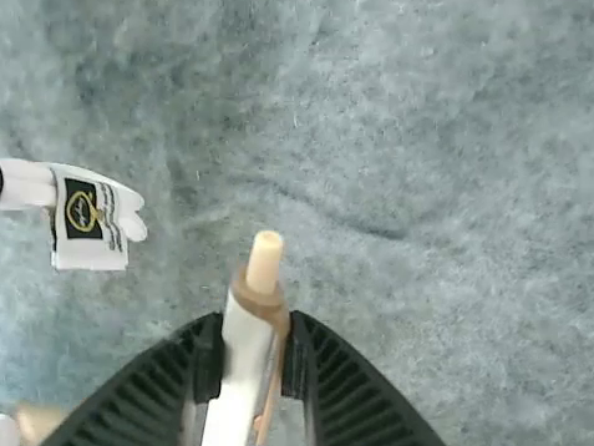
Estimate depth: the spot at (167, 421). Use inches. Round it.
4 inches
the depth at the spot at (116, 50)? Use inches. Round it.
10 inches
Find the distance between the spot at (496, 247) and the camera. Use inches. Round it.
9 inches
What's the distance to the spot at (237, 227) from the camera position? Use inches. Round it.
10 inches
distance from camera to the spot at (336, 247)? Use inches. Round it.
10 inches
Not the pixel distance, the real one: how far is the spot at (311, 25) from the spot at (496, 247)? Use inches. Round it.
5 inches
